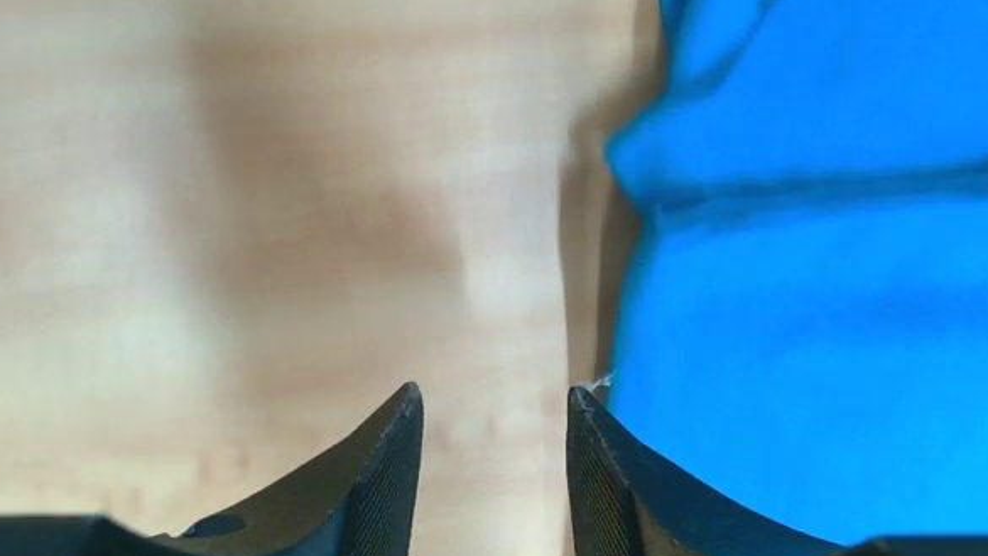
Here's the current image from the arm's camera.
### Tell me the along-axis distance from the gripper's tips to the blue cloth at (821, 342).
About 46 mm along the axis.

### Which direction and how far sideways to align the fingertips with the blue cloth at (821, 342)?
Just about 102 mm right.

